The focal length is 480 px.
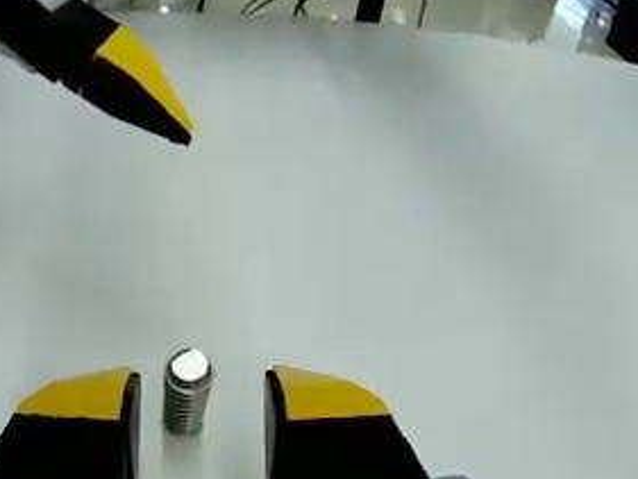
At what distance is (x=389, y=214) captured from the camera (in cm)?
29.8

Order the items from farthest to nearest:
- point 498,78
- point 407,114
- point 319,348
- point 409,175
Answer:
point 498,78 → point 407,114 → point 409,175 → point 319,348

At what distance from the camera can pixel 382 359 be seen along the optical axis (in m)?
0.23

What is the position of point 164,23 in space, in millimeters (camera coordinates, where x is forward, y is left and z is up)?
(412, 143, 208)

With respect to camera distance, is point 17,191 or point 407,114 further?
point 407,114

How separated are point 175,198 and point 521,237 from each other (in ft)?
0.75

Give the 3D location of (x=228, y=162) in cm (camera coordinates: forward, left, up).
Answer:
(29.5, 5.7, 4.9)

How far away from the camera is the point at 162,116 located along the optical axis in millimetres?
166

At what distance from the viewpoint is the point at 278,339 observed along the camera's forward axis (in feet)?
0.73

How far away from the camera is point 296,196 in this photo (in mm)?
289

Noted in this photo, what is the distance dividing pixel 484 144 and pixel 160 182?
0.870ft

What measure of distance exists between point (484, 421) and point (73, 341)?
197 mm

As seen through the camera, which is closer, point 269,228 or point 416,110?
point 269,228

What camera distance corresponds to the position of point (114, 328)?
0.662 feet

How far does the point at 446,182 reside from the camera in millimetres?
334

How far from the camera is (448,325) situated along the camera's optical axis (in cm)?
25.1

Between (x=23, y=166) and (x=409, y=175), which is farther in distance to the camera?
(x=409, y=175)

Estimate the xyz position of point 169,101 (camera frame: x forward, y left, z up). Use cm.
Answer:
(16.5, 5.4, 5.1)

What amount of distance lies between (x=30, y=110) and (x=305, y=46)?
260 mm

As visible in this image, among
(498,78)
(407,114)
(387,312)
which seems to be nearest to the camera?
(387,312)

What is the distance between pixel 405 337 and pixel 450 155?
0.17m

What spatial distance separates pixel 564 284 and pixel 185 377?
0.26m

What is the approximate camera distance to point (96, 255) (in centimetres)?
22.5
